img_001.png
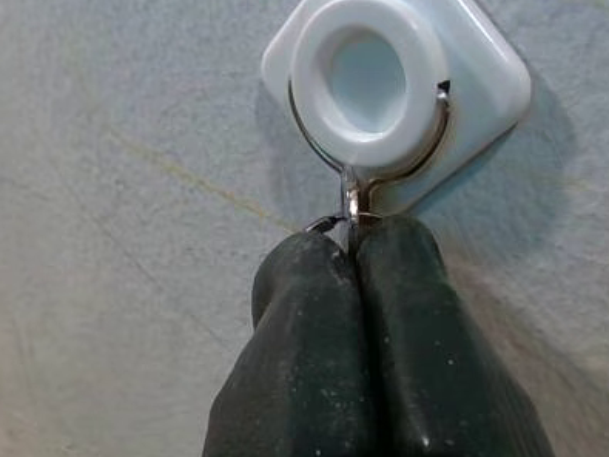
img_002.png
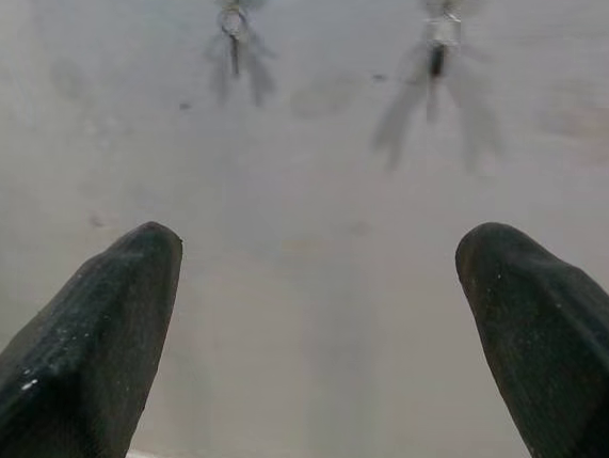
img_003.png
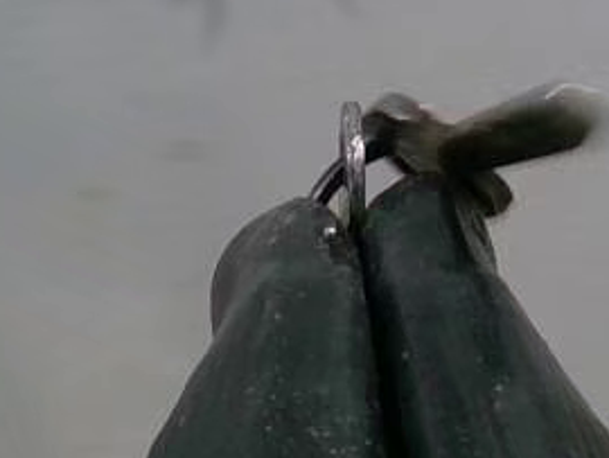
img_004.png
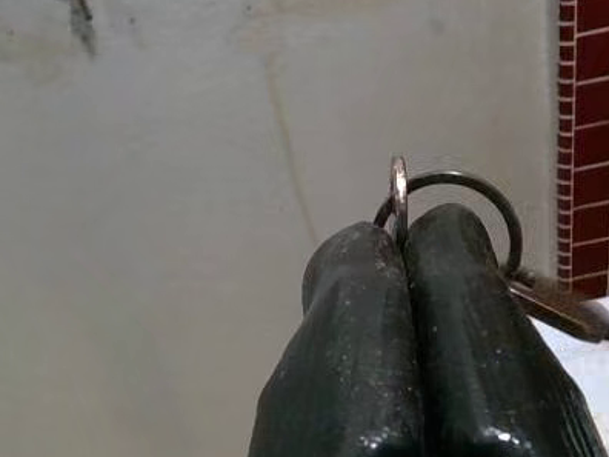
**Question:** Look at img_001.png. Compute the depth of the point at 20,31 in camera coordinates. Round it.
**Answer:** 7 in.

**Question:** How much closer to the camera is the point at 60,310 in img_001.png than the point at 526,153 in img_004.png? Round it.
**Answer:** 19 in.

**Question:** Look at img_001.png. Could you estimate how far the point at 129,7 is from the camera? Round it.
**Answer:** 6 in.

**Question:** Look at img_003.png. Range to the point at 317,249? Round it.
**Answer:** 3 in.

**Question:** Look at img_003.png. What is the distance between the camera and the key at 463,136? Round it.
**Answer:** 4 in.

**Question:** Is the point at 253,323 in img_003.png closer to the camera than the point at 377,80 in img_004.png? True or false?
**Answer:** True.

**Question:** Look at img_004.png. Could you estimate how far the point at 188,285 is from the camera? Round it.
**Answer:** 31 in.

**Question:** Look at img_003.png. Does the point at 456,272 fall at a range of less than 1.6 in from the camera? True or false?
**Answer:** False.

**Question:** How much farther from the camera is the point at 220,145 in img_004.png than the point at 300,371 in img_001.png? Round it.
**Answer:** 25 in.

